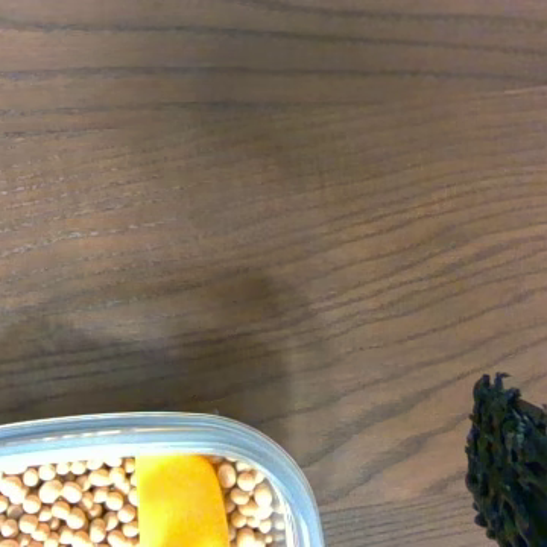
Prompt: Which vertical edge of the frame is not the closest one to the container at x=18, y=445, left or right?
A: right
B: left
Response: A

Prompt: If you kept only the pixel columns with index below width / 2, would the part of the container at x=18, y=445 still be visible?
A: no
B: yes
Response: B

